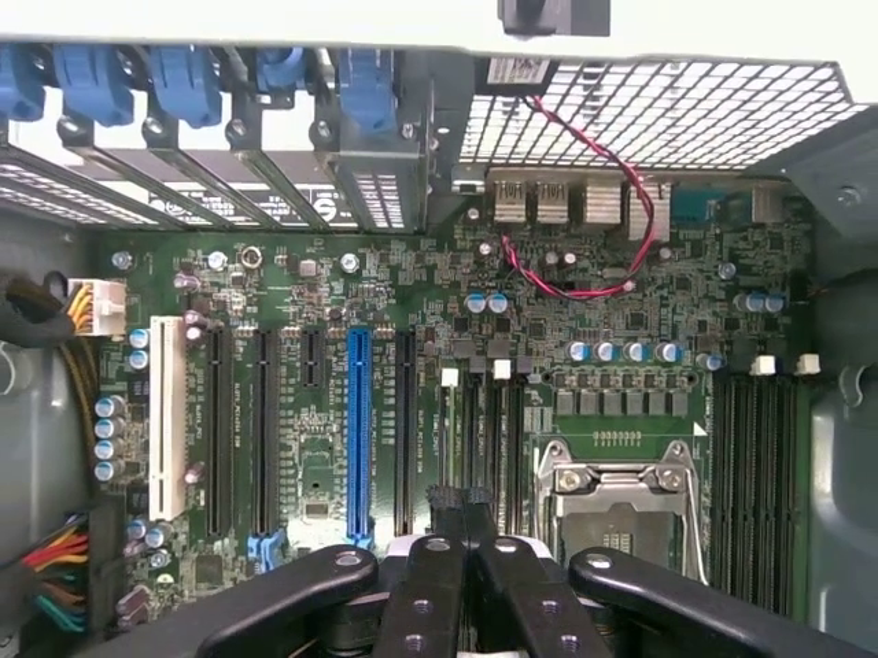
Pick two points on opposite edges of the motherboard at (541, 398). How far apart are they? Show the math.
True span: about 30.6 cm
Edge pixels: (106, 423), (796, 385)
Apparent span = sqrt((796 - 106)^2 + (423 - 385)^2) = 691 px
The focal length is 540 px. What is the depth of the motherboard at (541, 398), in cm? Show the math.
Depth = focal length * true span / apparent span = 540 * 30.6 / 691 = 23.9 cm
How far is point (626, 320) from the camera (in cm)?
24.6
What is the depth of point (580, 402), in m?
0.239
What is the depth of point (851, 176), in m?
0.175
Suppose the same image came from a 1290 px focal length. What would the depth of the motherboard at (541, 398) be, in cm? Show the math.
Depth = focal length * true span / apparent span = 1290 * 30.6 / 691 = 57.1 cm
